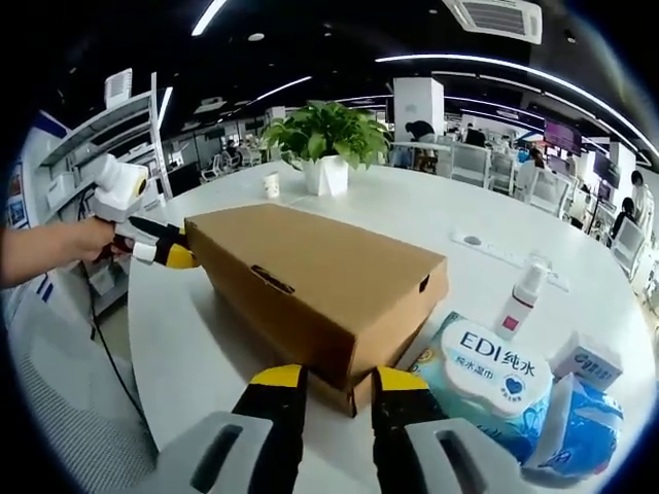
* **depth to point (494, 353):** 12.8 cm
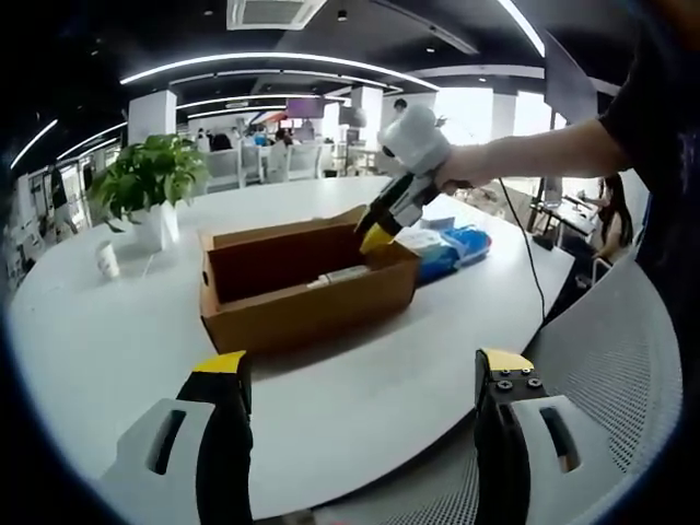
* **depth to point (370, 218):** 34.2 cm
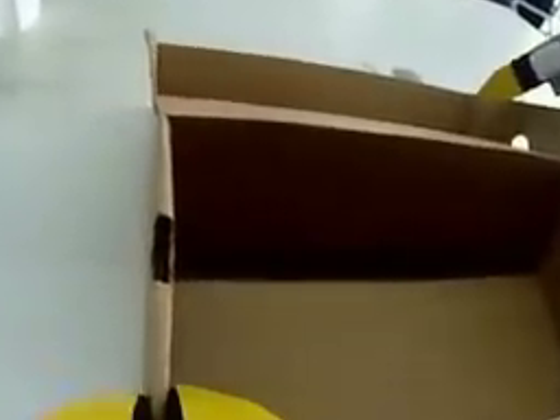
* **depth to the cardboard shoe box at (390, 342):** 24.5 cm
